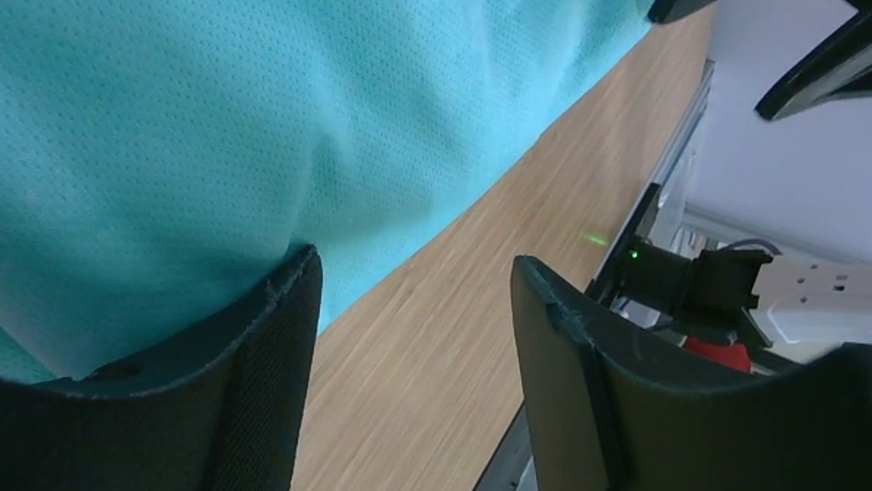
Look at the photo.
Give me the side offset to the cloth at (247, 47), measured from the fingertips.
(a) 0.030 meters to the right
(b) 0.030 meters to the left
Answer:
b
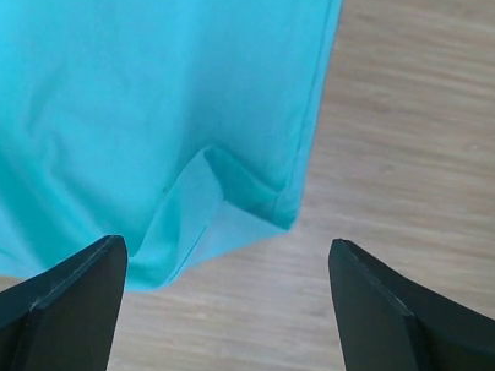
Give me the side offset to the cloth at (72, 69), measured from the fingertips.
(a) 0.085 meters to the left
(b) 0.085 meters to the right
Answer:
a
